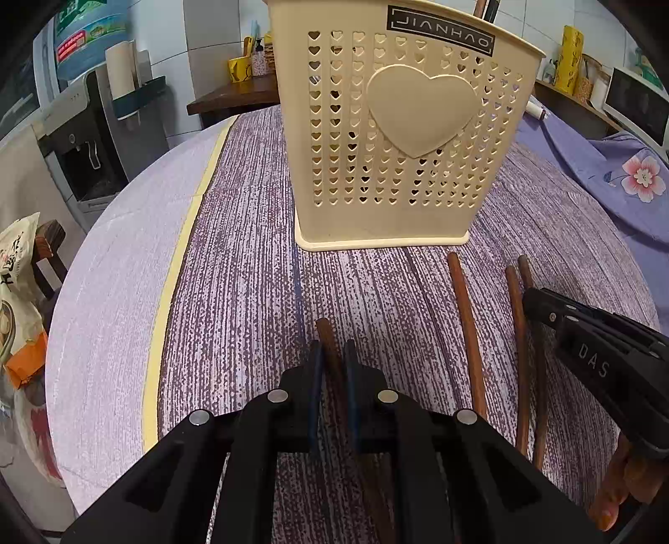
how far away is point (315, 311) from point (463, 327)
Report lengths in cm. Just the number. 8.7
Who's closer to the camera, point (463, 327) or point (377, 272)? point (463, 327)
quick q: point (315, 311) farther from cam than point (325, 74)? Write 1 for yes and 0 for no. 1
